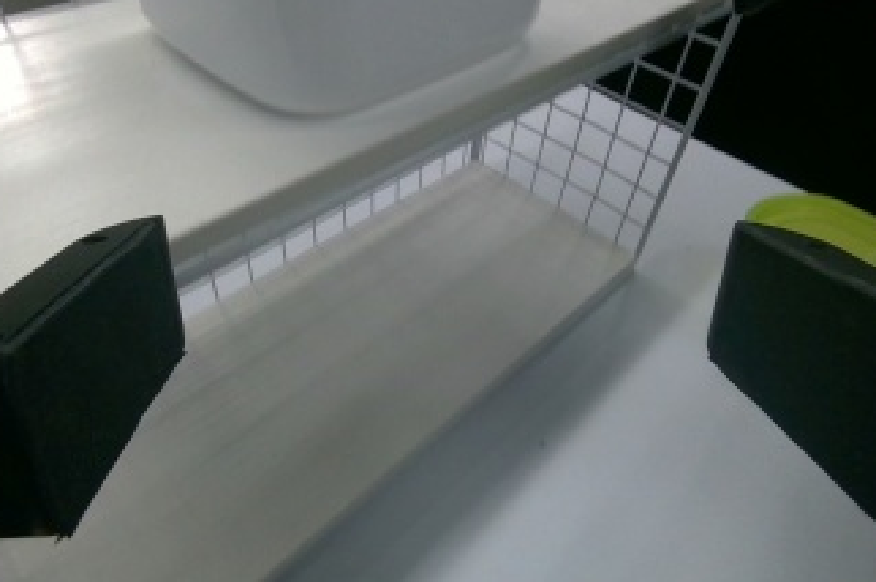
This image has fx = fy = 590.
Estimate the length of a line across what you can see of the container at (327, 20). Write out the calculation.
True span: about 12.9 cm
Edges: (150, 23), (529, 23)
Span in the image = 529 - 150 = 379 px
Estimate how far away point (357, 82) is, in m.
0.163
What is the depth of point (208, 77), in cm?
18.5
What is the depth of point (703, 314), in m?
0.396
